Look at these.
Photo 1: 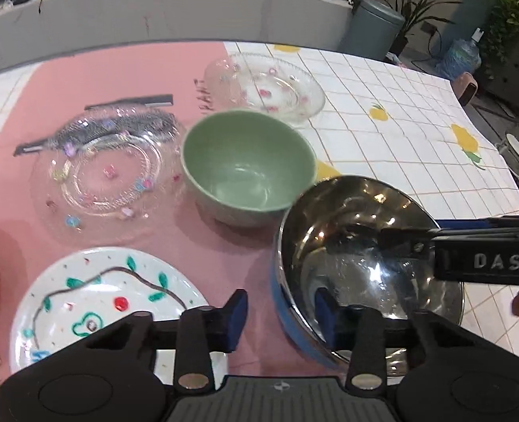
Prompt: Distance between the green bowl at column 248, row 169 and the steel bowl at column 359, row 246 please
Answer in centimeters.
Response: roughly 11.7 cm

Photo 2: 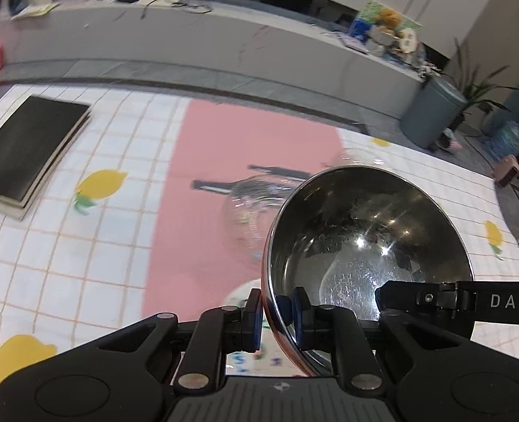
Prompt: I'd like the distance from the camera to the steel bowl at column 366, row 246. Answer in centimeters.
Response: roughly 18.3 cm

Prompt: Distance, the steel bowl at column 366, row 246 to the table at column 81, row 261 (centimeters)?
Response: roughly 29.4 cm

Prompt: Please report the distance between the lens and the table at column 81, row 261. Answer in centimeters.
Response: roughly 28.8 cm

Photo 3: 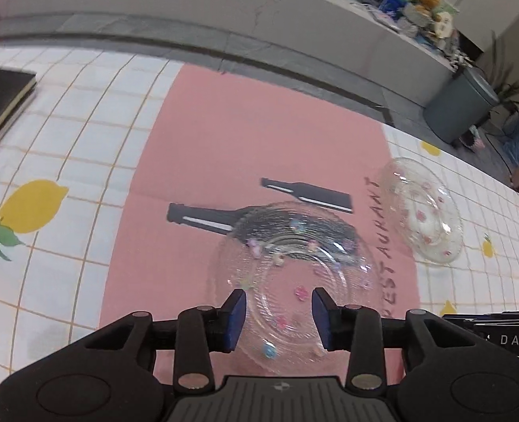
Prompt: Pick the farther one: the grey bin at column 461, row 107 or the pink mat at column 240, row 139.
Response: the grey bin

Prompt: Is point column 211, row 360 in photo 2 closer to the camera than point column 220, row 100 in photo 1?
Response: yep

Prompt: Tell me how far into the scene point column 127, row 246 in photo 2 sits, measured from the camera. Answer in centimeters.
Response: roughly 31.6 cm

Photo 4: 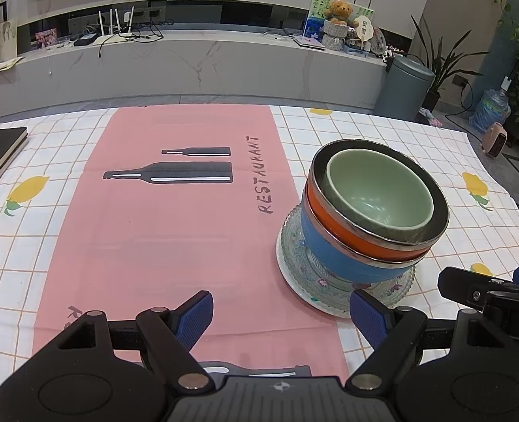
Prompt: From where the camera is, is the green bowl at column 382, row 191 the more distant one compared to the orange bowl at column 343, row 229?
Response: yep

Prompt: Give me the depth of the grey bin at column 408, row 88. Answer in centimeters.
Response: roughly 132.5 cm

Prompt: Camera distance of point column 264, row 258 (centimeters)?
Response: roughly 30.7 cm

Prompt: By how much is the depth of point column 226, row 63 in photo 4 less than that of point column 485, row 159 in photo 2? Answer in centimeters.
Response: 49.8 cm

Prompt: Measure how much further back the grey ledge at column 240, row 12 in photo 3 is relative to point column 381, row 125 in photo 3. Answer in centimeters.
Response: roughly 66.5 cm

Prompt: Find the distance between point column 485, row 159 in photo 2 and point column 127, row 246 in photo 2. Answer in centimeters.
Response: roughly 254.3 cm

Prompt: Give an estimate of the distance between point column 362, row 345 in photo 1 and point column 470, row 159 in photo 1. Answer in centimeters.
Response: roughly 48.7 cm

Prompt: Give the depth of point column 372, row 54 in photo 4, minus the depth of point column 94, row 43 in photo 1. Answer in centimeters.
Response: 43.3 cm

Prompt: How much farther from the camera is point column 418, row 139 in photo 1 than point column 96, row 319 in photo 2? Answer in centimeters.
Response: 12.7 cm

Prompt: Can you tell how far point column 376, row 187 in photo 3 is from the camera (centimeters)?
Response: roughly 33.5 cm

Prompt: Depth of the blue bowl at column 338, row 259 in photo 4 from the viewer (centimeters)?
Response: roughly 21.3 cm

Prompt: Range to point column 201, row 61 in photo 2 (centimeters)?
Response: roughly 135.2 cm

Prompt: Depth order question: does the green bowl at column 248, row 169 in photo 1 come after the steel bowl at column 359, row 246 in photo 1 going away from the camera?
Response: yep

